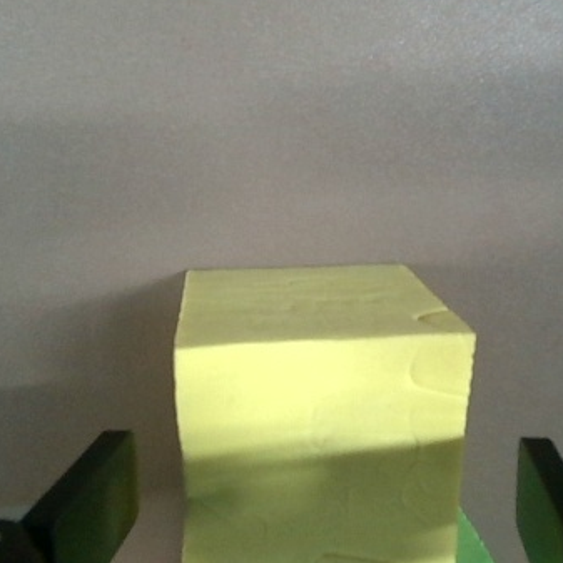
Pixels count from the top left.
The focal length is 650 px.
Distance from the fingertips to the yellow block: 1.5in.
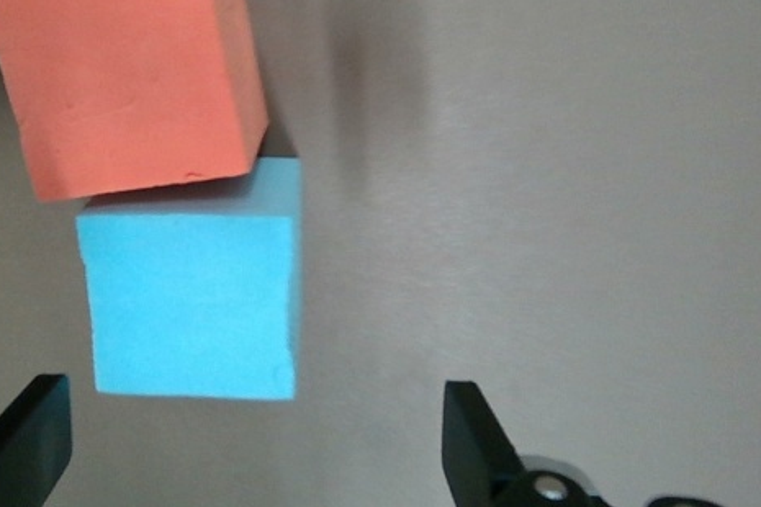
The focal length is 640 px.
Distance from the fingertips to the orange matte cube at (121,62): 3.8in.
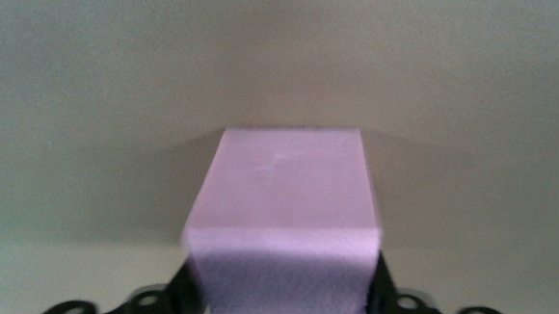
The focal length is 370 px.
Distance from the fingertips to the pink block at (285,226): 2.5in.
